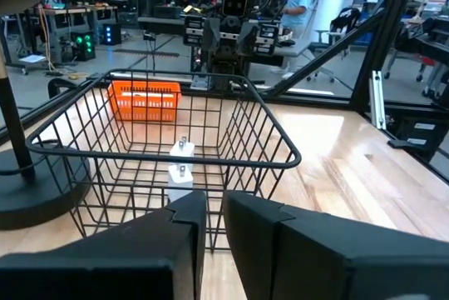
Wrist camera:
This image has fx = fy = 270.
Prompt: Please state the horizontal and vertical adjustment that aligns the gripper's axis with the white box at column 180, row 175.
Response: left by 1.9 centimeters, then down by 7.8 centimeters

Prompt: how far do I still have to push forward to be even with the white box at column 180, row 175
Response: 19.2 centimeters

